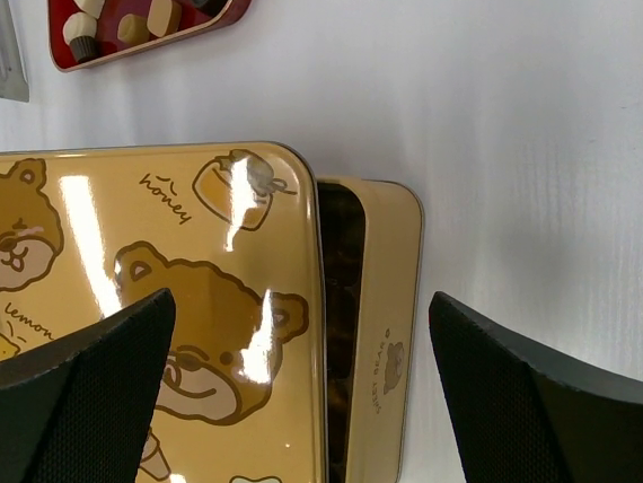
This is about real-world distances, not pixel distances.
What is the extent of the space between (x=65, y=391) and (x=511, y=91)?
0.656 feet

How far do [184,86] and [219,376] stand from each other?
0.751ft

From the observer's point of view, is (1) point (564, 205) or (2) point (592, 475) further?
(1) point (564, 205)

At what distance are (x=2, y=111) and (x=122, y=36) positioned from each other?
0.920 feet

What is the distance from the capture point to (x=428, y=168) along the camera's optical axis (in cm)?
22.2

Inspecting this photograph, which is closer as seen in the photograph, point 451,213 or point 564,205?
point 564,205

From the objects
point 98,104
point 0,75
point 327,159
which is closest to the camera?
point 327,159

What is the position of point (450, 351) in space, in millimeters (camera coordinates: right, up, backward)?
(38, -32, -129)

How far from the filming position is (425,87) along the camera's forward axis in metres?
0.219

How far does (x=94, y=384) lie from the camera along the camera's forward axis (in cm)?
9.1

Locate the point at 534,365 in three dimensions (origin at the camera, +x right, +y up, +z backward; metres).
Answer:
(0.042, -0.025, -0.088)

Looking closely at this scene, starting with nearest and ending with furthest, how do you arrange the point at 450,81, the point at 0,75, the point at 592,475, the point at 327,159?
the point at 592,475 < the point at 450,81 < the point at 327,159 < the point at 0,75

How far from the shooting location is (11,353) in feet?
0.613

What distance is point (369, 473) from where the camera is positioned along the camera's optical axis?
0.210m

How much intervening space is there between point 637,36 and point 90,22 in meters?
0.385

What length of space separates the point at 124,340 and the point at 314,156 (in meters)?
0.176

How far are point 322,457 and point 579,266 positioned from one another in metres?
0.132

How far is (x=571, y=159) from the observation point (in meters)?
0.187

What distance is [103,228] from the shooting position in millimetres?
170

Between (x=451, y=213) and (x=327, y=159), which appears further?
(x=327, y=159)

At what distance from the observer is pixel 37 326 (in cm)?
18.2

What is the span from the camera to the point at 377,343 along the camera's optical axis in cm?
19.9

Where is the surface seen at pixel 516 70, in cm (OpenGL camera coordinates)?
(8.5, 7.5, -19.6)
